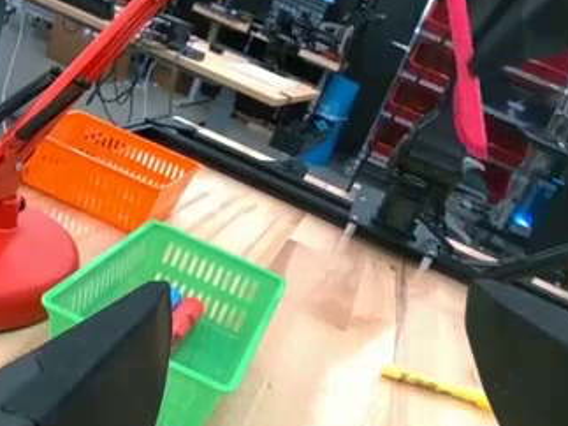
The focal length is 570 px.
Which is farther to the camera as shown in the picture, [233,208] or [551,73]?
[551,73]

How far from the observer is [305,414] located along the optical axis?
15.40 inches

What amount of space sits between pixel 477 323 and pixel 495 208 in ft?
16.237

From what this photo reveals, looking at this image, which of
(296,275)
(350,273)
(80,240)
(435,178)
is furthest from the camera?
(435,178)

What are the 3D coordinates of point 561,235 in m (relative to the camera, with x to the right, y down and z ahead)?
(2.103, 0.166, 4.335)

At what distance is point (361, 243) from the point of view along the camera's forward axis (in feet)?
2.466

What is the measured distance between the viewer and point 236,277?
437mm

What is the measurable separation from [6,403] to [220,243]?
0.531 meters

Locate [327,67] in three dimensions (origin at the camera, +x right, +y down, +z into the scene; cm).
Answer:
(36.8, -122.3, 480.7)

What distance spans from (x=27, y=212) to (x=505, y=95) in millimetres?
4833

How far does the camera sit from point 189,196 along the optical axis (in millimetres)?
674

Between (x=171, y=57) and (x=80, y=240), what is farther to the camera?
(x=171, y=57)

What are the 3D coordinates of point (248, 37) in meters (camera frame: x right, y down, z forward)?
(-0.306, -1.512, 4.912)

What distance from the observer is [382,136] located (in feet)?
16.365

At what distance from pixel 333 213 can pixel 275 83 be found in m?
1.650

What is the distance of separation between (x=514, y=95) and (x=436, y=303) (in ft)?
14.834

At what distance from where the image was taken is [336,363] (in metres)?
0.464

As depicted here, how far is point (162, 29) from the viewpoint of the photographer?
214.6 cm

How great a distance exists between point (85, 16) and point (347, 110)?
10.053 ft

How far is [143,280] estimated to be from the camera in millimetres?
430

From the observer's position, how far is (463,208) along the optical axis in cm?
466.3

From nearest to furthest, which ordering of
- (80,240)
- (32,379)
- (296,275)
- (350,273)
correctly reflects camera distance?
(32,379) < (80,240) < (296,275) < (350,273)
